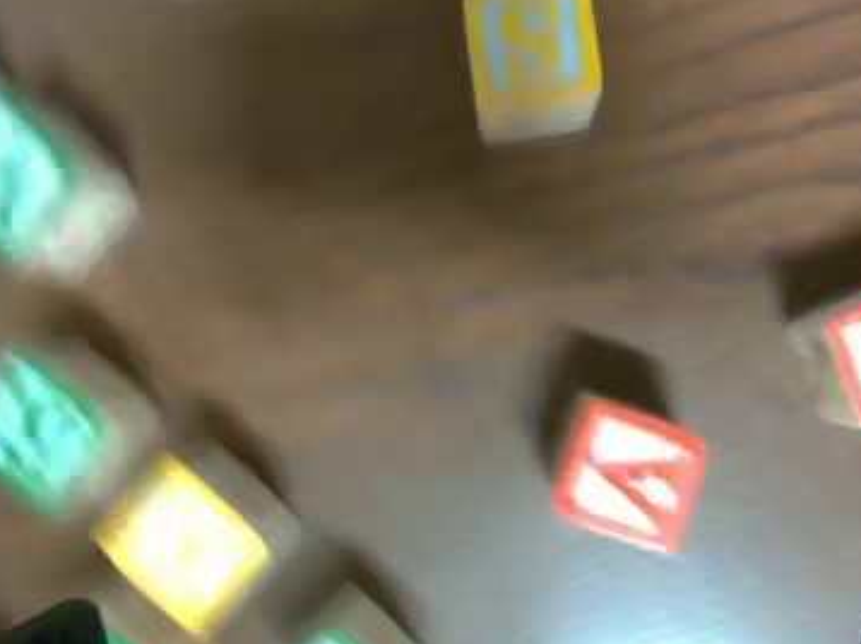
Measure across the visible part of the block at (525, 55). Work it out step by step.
Physical span ≈ 3.0 cm
Endpoints: (472, 62), (596, 46)
Span in pixels = √((596 - 472)² + (62 - 46)²) = 125 px
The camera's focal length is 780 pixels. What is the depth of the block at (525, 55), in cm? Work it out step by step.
Distance = focal length · physical span / span in pixels = 780 · 3.0 / 125 = 18.7 cm
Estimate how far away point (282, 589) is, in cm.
22.3
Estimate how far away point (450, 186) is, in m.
0.217
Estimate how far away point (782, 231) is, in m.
0.214
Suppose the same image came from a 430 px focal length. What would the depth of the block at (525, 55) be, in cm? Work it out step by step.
Distance = focal length · physical span / span in pixels = 430 · 3.0 / 125 = 10.3 cm
